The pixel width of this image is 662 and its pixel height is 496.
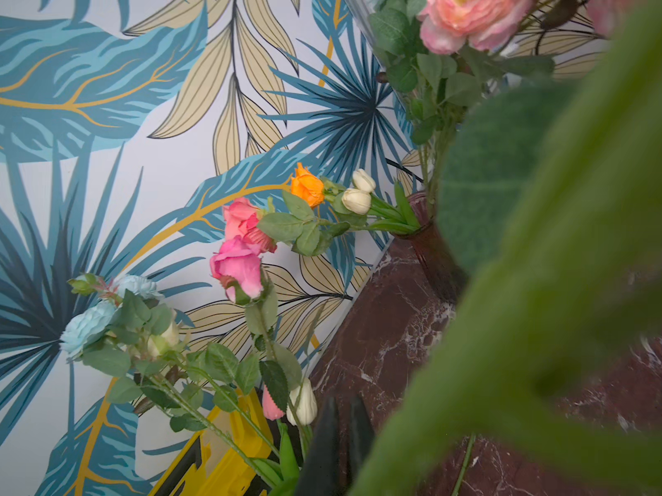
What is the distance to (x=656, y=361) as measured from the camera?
333 millimetres

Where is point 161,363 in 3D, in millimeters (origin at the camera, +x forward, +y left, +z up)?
(374, 221, -142)

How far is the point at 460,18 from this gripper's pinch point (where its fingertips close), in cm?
21.7

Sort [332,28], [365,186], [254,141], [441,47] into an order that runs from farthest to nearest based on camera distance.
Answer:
[332,28]
[254,141]
[365,186]
[441,47]

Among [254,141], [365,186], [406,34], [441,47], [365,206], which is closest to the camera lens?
[441,47]

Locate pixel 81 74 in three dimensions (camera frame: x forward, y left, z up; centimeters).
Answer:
(47.5, 40.9, 26.8)

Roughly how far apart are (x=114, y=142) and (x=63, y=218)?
5.66 inches

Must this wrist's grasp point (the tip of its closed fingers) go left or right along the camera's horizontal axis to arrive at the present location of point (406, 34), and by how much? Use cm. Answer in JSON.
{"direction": "right", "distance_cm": 7.8}

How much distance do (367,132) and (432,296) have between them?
46.3 centimetres

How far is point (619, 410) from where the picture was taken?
0.332 meters

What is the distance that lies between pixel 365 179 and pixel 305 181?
100 mm

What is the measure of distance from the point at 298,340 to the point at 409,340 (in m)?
0.296

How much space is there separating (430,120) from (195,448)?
0.663 metres

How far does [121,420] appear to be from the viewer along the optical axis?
21.68 inches

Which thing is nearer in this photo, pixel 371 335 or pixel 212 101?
pixel 212 101

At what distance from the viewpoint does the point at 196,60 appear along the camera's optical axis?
1.825 ft

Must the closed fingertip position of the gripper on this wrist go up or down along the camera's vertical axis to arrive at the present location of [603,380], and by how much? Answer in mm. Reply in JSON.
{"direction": "down", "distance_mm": 116}

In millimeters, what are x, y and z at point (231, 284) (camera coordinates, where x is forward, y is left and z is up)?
(265, 92, -32)

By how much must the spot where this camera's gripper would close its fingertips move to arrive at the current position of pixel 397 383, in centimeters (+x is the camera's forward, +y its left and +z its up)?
(45.2, -12.9, -20.1)

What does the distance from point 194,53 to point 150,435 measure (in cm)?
71.7

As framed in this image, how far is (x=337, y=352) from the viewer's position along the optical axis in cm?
69.9

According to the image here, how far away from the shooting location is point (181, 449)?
61.2 cm

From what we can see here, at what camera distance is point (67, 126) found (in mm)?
472

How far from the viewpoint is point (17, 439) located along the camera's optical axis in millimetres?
479

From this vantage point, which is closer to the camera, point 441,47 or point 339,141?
point 441,47

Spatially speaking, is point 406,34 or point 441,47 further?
point 406,34

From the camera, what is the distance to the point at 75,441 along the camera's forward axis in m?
0.517
